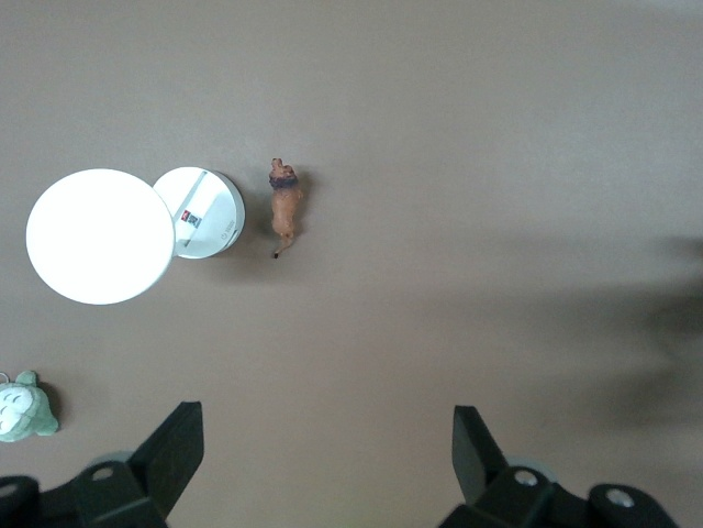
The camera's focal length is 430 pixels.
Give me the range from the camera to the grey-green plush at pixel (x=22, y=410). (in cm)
58 cm
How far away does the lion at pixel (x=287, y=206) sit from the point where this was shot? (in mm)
520 mm
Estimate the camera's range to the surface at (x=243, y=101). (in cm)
55 cm
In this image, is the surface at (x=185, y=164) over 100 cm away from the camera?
no
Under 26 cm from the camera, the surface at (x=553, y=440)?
no
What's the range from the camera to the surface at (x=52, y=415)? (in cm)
63 cm
